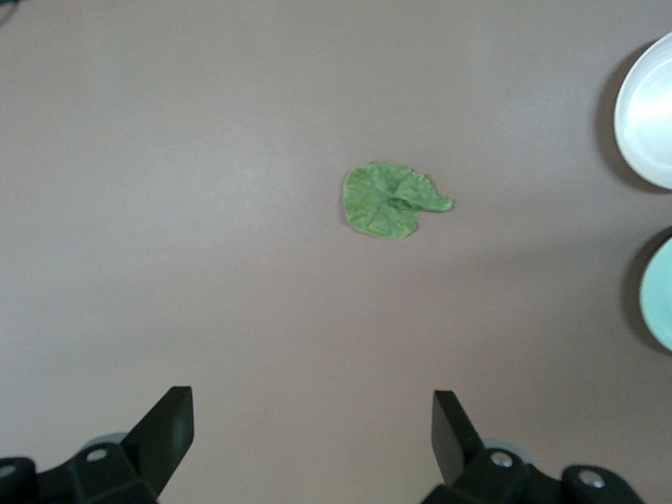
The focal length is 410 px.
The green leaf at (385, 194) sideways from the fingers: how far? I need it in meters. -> 0.074 right
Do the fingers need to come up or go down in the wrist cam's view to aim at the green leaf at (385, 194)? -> up
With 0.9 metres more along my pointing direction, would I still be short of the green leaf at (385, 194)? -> no
